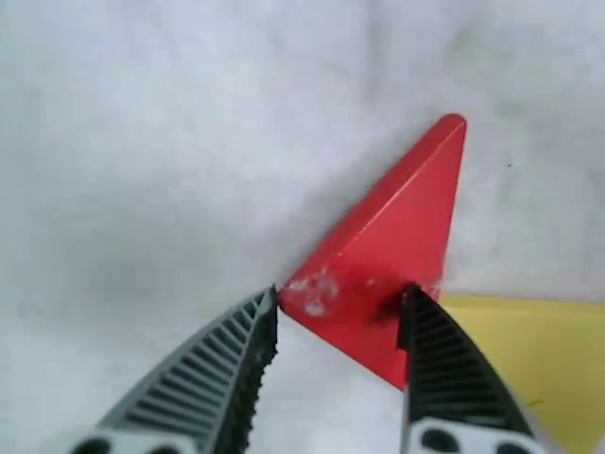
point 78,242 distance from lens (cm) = 13.1
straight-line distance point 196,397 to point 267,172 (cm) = 6.2
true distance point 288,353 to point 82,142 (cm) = 9.2
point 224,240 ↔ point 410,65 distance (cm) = 7.2
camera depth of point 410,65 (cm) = 11.0
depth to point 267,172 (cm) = 12.1
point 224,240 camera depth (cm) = 13.0
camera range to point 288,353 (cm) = 14.8
